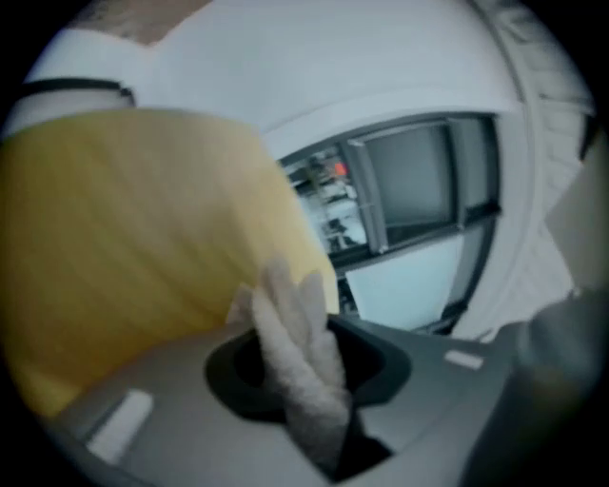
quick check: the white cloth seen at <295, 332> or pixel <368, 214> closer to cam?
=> The white cloth seen at <295, 332> is nearer the lens.
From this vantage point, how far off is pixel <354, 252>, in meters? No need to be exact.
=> It's about 1.25m away.
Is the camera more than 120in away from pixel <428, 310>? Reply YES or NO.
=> NO
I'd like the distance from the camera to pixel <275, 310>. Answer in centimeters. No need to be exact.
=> 8cm.
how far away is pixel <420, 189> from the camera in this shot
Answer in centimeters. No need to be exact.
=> It's 101cm away.
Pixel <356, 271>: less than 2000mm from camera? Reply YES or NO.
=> YES
